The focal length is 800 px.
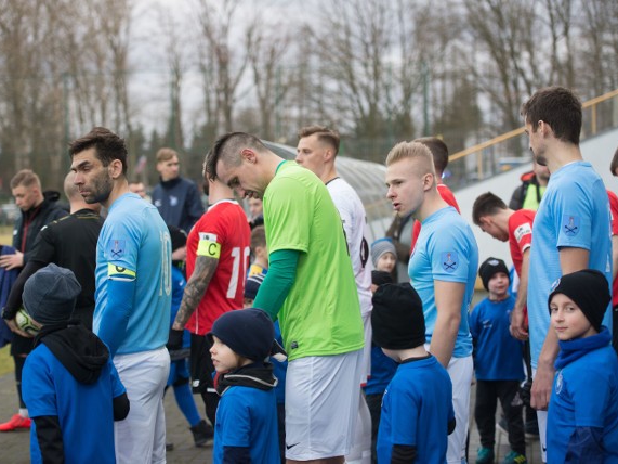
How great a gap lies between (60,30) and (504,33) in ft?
87.4

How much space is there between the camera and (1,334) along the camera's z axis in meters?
7.62

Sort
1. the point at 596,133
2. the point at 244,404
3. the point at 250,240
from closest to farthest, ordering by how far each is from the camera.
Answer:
the point at 244,404 → the point at 250,240 → the point at 596,133

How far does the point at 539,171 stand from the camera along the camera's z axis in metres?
8.01

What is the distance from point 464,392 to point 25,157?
38.9 meters

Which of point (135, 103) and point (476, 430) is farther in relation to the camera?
point (135, 103)

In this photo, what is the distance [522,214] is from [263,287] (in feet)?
8.59

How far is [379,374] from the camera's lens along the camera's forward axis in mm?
5838

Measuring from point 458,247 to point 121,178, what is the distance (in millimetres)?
2069

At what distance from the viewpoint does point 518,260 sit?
575cm

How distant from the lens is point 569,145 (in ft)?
12.8

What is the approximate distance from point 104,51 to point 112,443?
46.8m

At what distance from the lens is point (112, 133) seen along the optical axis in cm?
493

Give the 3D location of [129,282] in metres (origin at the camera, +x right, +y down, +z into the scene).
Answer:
(-0.99, 0.28, 4.41)

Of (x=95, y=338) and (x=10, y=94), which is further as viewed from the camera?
(x=10, y=94)

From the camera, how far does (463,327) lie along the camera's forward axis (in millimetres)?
4481

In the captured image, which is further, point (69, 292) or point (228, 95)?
point (228, 95)

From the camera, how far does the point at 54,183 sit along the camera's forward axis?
38.3 m

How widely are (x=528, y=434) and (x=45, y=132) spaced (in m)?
40.0

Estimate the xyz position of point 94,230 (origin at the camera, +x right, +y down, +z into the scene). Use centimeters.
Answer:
(-143, -1, 537)

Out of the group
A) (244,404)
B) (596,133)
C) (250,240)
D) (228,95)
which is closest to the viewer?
(244,404)

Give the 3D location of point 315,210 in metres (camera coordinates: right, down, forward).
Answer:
(0.03, -0.10, 3.98)

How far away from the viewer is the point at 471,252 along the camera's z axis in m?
4.25
